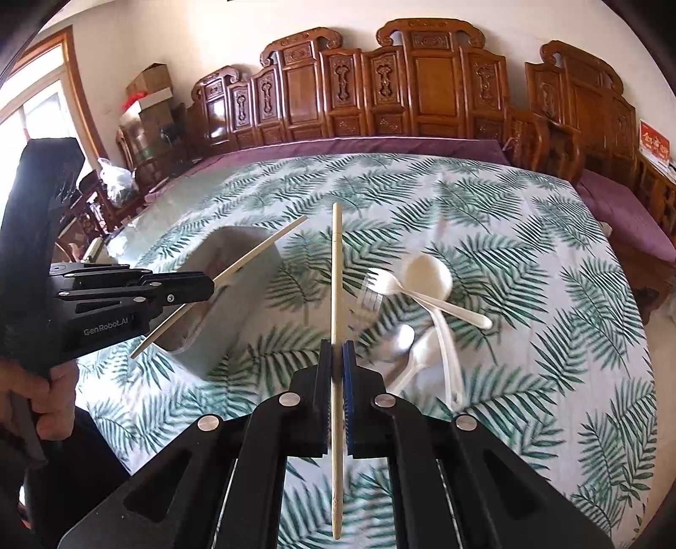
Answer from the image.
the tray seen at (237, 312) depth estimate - 28.5 cm
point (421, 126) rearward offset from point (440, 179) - 54.6 cm
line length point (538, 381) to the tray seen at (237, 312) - 33.2 cm
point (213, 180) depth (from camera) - 74.8 cm
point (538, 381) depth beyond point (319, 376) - 9.0 cm
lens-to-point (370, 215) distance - 41.5 cm
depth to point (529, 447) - 14.5 cm
